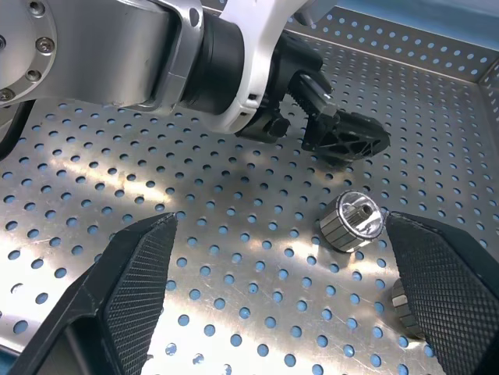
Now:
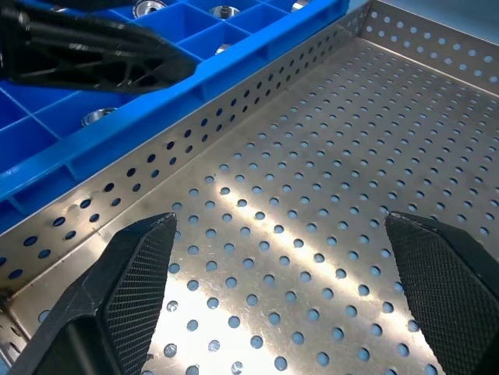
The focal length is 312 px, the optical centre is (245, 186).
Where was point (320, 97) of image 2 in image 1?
hidden
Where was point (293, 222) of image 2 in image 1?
[114, 148]
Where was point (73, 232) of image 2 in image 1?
out of view
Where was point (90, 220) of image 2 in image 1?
out of view
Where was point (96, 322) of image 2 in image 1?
on the gripper
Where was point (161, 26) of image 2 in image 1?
out of view
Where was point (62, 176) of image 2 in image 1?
out of view
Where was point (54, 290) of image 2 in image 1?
out of view
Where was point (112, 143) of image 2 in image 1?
out of view
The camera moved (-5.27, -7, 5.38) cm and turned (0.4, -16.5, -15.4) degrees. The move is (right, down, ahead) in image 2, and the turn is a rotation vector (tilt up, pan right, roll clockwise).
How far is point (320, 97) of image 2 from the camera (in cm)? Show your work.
Match in image 1: hidden, so can't triangulate
Estimated depth ≈ 30.0 cm
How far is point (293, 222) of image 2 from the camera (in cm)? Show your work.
Match in image 1: (114, 148)
Lens distortion: small
Without the rotation = (114, 148) rotated by (-0.4, 16.5, 15.4) degrees = (223, 133)
Disparity in y = 133 − 222 = -89 px
Pixels from centre = 133 − 186 = -53 px
Depth = (focal length × move down − pixels from centre × move ahead) / disparity = (312 × (-7) − (-53) × 5.38) / (-89) = (-2184 − (-285.14)) / (-89) = -1898.86 / (-89) = 21.3 cm
